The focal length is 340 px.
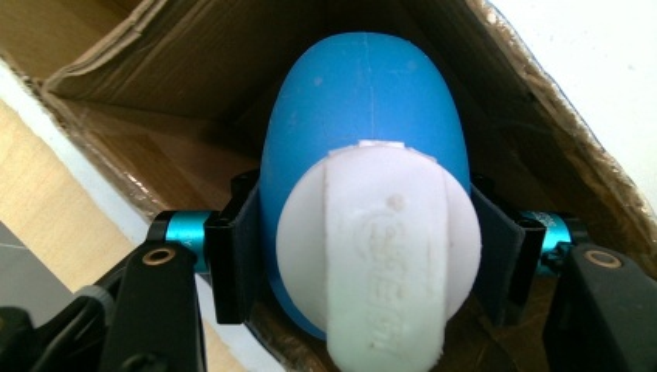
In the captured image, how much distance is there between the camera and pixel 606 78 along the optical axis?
0.234 meters

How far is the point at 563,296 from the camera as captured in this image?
6.6 centimetres

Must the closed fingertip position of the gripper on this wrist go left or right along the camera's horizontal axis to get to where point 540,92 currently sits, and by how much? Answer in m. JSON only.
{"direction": "right", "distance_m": 0.041}

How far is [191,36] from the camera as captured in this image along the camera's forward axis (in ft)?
0.351

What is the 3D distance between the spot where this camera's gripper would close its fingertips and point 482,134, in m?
0.057

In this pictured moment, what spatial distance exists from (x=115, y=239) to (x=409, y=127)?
297 mm

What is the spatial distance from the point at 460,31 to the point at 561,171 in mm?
48

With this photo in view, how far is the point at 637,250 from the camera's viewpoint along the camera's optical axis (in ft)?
0.291

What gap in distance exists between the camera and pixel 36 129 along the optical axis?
262mm

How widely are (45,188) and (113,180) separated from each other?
0.271m

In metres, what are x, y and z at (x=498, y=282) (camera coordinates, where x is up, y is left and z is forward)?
(-0.022, -0.039, 0.077)

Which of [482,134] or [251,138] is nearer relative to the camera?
[482,134]

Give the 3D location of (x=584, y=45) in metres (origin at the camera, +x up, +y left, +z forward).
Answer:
(0.098, -0.179, 0.232)

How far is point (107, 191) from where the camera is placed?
0.874 ft

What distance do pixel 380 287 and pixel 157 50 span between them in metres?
0.094

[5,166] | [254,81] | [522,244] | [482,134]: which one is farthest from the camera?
[5,166]

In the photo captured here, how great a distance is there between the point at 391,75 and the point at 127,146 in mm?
76

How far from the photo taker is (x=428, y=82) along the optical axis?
7.4 cm

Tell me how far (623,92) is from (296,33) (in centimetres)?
23.2

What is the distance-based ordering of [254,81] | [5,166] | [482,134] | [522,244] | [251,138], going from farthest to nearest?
[5,166] → [251,138] → [254,81] → [482,134] → [522,244]

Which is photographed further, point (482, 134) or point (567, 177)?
point (482, 134)

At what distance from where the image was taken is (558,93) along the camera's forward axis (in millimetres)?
79

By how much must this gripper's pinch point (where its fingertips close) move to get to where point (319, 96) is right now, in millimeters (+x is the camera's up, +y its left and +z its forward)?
(26, 11, -43)

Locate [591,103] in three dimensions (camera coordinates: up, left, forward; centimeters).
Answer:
(5.9, -18.6, 23.7)

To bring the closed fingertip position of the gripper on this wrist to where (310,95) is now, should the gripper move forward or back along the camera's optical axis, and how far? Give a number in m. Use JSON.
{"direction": "back", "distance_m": 0.041}

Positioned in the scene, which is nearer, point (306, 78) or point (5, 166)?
point (306, 78)

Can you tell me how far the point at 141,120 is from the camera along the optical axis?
11.6cm
